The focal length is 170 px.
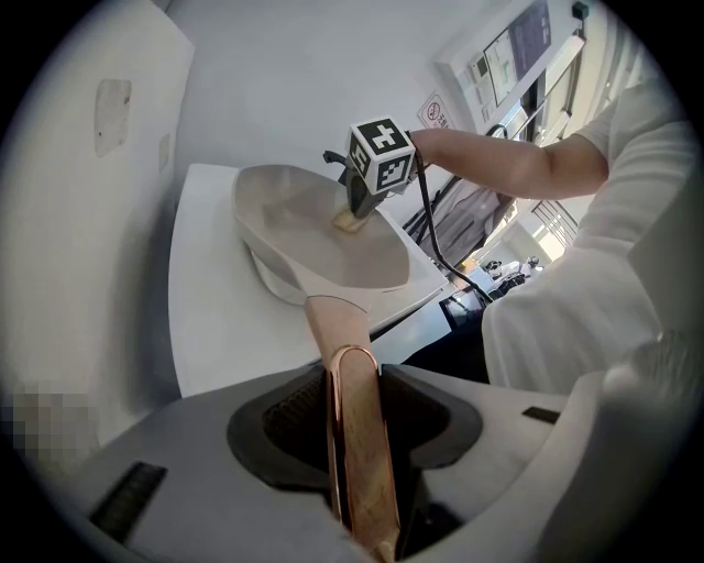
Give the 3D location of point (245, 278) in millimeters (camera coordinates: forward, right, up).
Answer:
(166, -117, 5)

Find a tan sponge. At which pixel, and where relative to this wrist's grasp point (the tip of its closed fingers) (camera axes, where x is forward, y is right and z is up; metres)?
(350, 221), offset (0.228, -0.011, 0.184)

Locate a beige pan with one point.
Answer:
[315,224]

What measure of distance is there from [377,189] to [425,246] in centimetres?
93.6

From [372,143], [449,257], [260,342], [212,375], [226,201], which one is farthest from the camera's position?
[449,257]

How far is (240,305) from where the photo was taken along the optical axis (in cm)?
14.6

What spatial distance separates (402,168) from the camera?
0.205 metres

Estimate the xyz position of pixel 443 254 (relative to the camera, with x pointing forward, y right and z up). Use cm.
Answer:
(100.3, 60.3, 19.0)

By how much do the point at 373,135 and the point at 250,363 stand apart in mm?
293

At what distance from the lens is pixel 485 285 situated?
2322 millimetres

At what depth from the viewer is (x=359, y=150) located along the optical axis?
0.189 m

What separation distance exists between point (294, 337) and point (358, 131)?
0.866ft

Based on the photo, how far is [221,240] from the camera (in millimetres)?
174

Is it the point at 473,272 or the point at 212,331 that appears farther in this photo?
the point at 473,272

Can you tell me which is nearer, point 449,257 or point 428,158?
point 428,158

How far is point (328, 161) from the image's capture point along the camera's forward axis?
12.79 inches

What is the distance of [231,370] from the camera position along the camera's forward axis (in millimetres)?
109

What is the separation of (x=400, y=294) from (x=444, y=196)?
772 millimetres

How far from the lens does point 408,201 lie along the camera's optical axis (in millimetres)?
712
